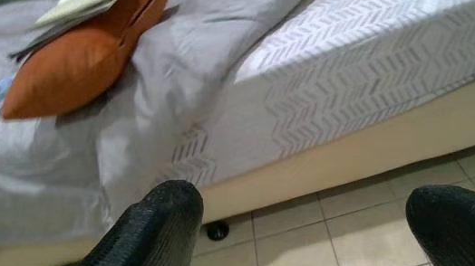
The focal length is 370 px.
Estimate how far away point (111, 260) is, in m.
0.063
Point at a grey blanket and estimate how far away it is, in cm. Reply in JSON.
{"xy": [72, 169], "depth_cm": 70.2}
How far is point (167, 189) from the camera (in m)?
0.089
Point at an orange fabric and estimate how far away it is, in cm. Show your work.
Location: (79, 65)
Opposite edges: (72, 29), (113, 83)
Span in pixels = sqrt((113 - 72)^2 + (83 - 29)^2) = 68 px
Actual span ≈ 10.8 cm
Distance = focal length * actual span / span in pixels = 370 * 10.8 / 68 = 58.8 cm
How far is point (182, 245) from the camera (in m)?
0.086
